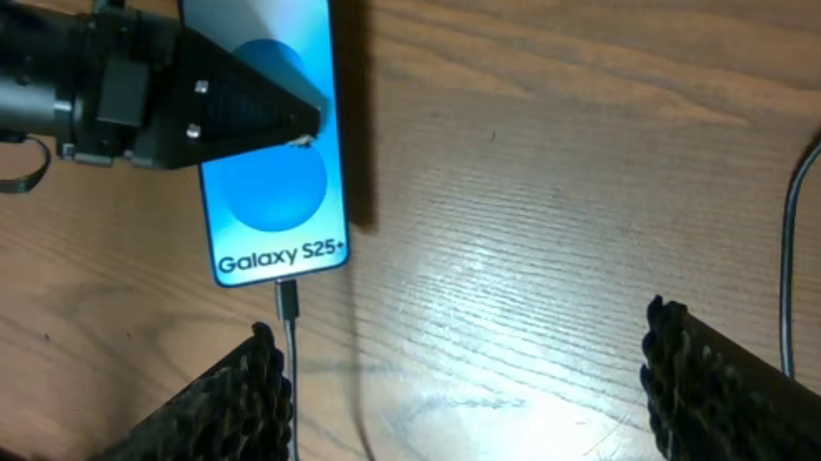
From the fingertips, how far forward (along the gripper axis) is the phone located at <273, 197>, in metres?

The forward offset of the phone located at <273, 197> from the gripper's fingertips along the tool axis is 0.186 m.

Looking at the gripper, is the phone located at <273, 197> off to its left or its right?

With respect to the fingers, the phone located at <273, 197> is located on the left.

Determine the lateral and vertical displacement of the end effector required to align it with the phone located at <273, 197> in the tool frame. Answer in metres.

The in-plane displacement from the gripper axis to the phone located at <273, 197> amounts to 0.095 m to the left and 0.061 m down.

